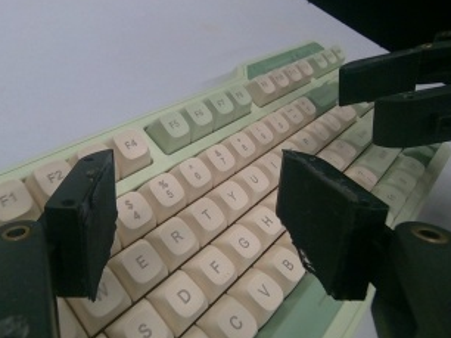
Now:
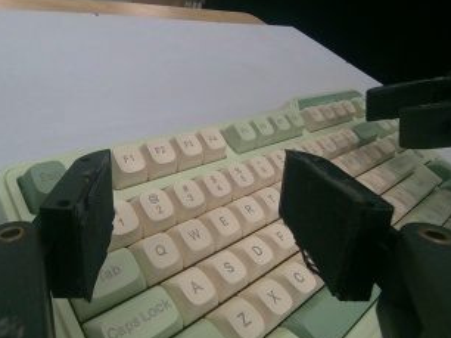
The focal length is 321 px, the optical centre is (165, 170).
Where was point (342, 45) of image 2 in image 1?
out of view
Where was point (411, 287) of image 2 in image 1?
on the gripper
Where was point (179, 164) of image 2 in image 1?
hidden
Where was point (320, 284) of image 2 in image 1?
[263, 319]
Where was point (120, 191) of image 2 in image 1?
hidden
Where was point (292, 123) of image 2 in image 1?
[236, 101]
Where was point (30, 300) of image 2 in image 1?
on the gripper
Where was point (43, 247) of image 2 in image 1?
on the gripper
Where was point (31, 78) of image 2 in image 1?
out of view
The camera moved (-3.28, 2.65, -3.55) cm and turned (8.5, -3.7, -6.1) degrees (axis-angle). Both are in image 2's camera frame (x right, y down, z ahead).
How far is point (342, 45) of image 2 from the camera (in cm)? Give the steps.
Same point in image 1: out of view, so can't triangulate
Depth by eye ≈ 92.3 cm
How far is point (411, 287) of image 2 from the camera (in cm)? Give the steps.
Same point in image 1: it moves with the camera, so can't triangulate
Depth by eye ≈ 5.5 cm
